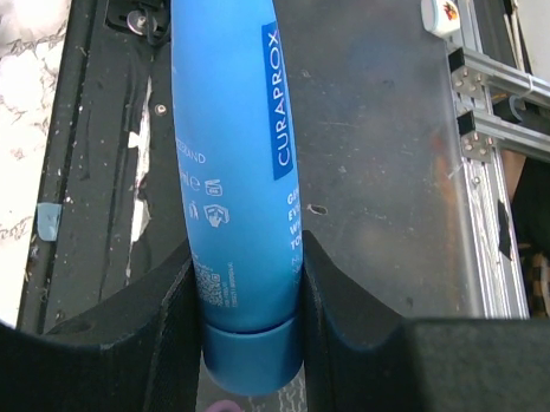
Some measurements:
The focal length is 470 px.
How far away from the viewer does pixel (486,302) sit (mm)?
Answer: roughly 605 mm
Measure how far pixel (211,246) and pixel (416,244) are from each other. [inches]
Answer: roughly 20 in
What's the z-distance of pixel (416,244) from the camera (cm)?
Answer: roughly 58 cm
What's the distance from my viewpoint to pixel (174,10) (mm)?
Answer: roughly 87 mm
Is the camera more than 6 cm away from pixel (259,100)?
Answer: yes
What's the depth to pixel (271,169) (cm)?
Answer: roughly 10 cm
